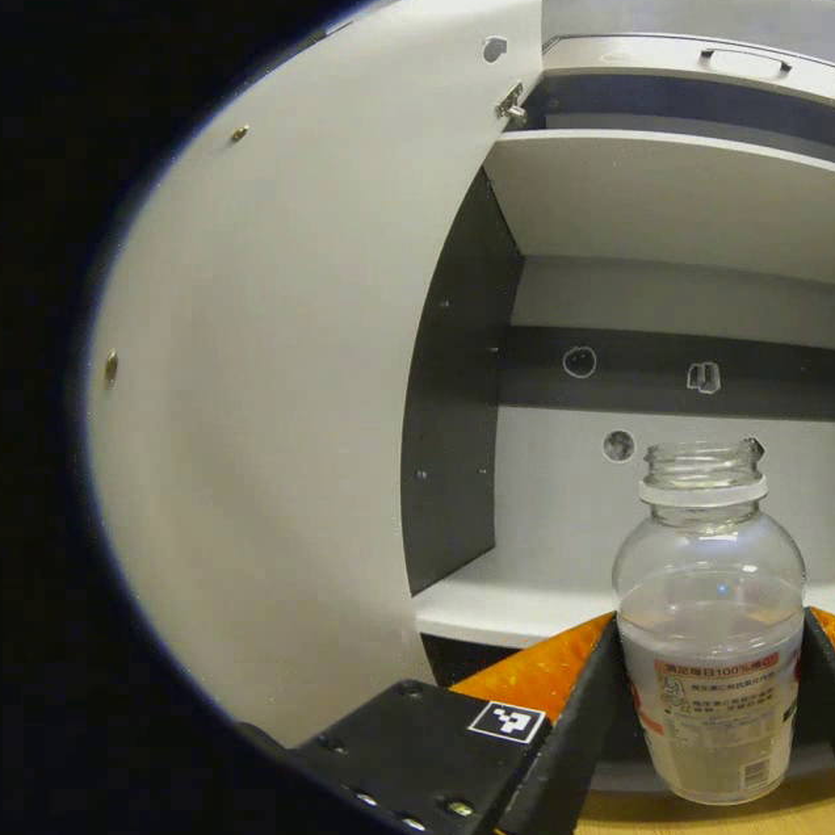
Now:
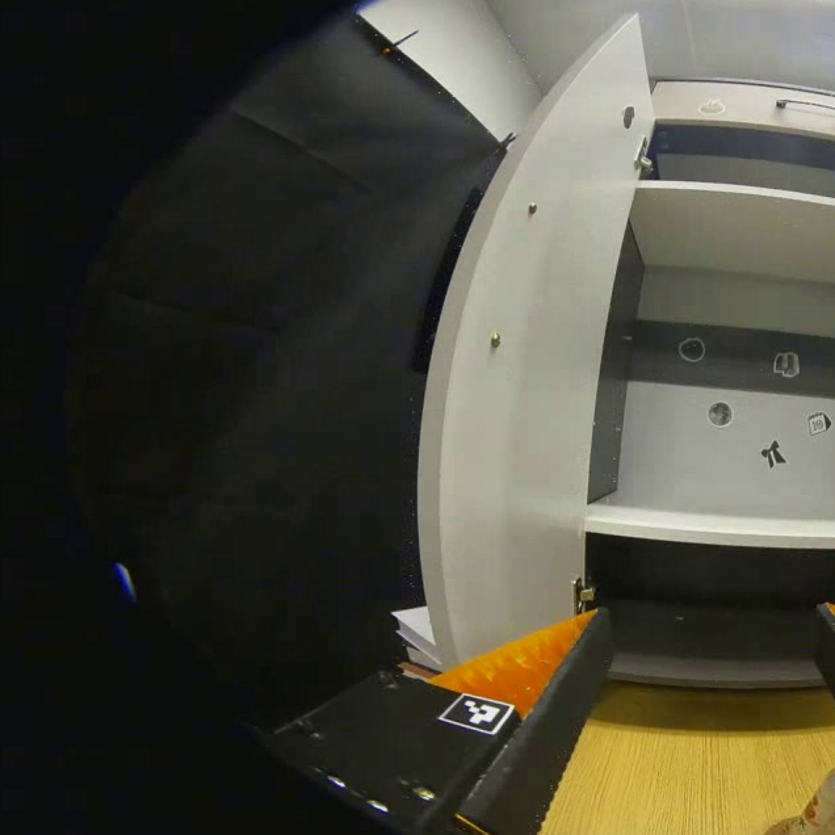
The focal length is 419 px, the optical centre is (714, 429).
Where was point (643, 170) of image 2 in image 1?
[513, 120]
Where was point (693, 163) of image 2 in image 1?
[589, 120]
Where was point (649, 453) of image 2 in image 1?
[528, 504]
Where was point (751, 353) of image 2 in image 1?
[658, 365]
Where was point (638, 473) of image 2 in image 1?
[514, 532]
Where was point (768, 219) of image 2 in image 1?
[679, 180]
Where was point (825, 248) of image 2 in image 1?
[754, 223]
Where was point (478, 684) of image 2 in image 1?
on the gripper
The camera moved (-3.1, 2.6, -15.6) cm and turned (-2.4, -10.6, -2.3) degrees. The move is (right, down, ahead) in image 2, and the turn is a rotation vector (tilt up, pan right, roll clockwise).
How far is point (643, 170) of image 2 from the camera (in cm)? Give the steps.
Same point in image 1: (513, 120)
Lens distortion: too large to triangulate
Depth by eye ≈ 42.4 cm
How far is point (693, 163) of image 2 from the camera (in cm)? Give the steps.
Same point in image 1: (589, 120)
Lens distortion: too large to triangulate
Depth by eye ≈ 52.3 cm
